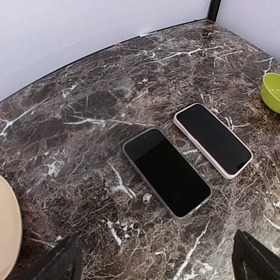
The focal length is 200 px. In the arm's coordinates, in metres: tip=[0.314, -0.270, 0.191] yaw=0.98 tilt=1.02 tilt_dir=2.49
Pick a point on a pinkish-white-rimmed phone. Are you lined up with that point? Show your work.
Pinkish-white-rimmed phone: pixel (213, 140)
Going straight down, the gripper lands at: (146, 256)
Gap right in the image ≈ 0.113 m
Gap up in the image ≈ 0.181 m
Image right, in the arm's axes = (cos(yaw), sin(yaw)) = (cos(0.98), sin(0.98)) = (0.557, 0.830)
Image up, in the arm's axes = (-sin(yaw), cos(yaw)) = (-0.830, 0.557)
Move = gap right × image right + gap up × image up = 0.113 × (0.557, 0.830) + 0.181 × (-0.830, 0.557) = (-0.087, 0.195) m
New position = tip + move = (0.314, -0.270) + (-0.087, 0.195) = (0.227, -0.075) m
Length of the move = √((-0.087)² + 0.195²) = 0.214 m
Lined up (within 0.02 m)? 0.214 ≥ 0.02, so no
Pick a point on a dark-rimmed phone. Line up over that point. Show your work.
Dark-rimmed phone: pixel (167, 172)
Going straight down, the gripper lands at: (146, 256)
Gap right in the image ≈ 0.030 m
Gap up in the image ≈ 0.122 m
Image right, in the arm's axes = (cos(yaw), sin(yaw)) = (cos(0.98), sin(0.98)) = (0.557, 0.830)
Image up, in the arm's axes = (-sin(yaw), cos(yaw)) = (-0.830, 0.557)
Move = gap right × image right + gap up × image up = 0.030 × (0.557, 0.830) + 0.122 × (-0.830, 0.557) = (-0.085, 0.093) m
New position = tip + move = (0.314, -0.270) + (-0.085, 0.093) = (0.229, -0.177) m
Length of the move = √((-0.085)² + 0.093²) = 0.126 m
Lined up before the move (within 0.02 m)? 0.126 ≥ 0.02, so no
